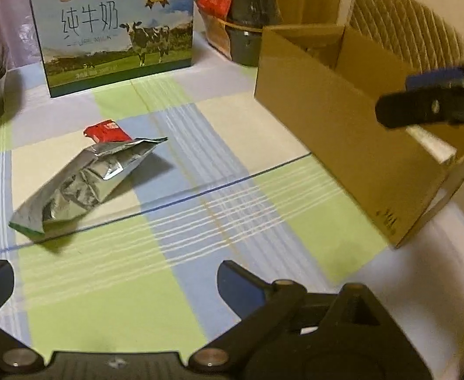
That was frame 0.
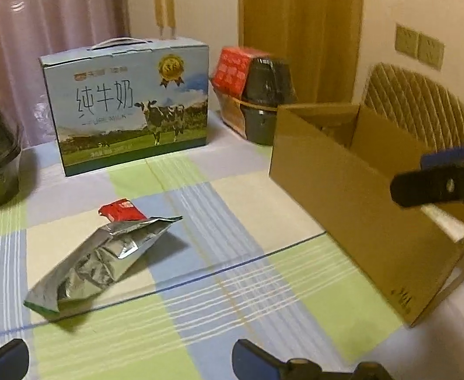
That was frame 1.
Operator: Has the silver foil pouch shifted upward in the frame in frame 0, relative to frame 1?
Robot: Yes.
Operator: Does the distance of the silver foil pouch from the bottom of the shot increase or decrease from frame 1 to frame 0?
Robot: Increase.
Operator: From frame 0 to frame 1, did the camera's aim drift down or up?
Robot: Up.
